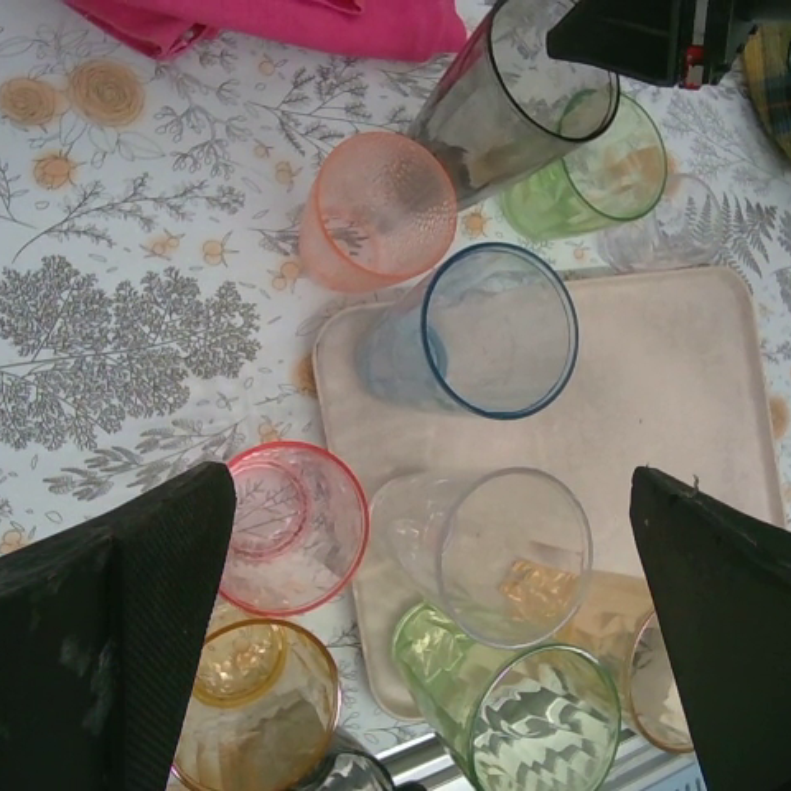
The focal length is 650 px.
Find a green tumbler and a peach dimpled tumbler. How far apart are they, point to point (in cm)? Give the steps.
Green tumbler: at (521, 717), depth ≈ 29.9 cm
Peach dimpled tumbler: at (381, 208), depth ≈ 41.2 cm
Offset across the image ≈ 27.9 cm
Depth offset = 41.2 - 29.9 = 11.3 cm
Straight-line distance = sqrt(offset across the image^2 + depth offset^2) = sqrt(27.9^2 + 11.3^2) = 30.1 cm
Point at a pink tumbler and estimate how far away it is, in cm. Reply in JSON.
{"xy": [292, 523], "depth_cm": 39.6}
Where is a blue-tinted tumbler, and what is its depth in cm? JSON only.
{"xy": [495, 330], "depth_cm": 35.8}
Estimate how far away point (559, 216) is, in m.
0.416
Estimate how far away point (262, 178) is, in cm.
40.3
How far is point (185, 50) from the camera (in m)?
0.374
